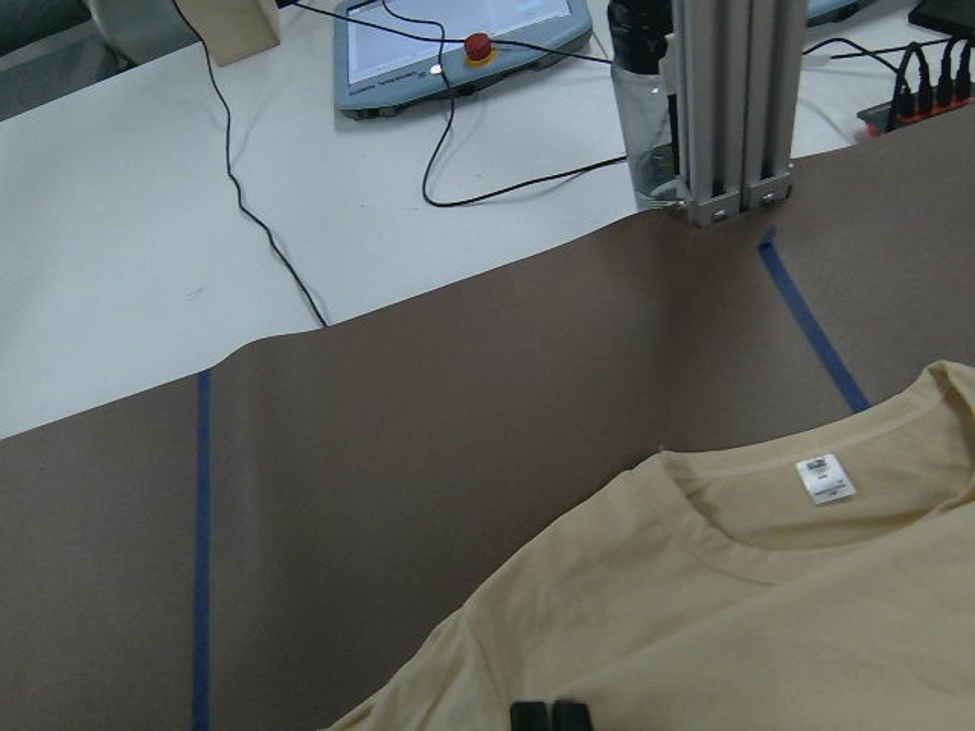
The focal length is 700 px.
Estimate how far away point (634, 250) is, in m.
0.478
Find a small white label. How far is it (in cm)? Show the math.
Location: (827, 483)
Edge pixels: (815, 457), (835, 498)
Size in pixels = √((835 − 815)² + (498 − 457)²) = 46 px
True size ≈ 2.3 cm
Depth = focal length × true size ÷ size in pixels = 700 × 2.3 ÷ 46 = 35.0 cm
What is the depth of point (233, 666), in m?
0.397
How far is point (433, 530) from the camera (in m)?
0.410
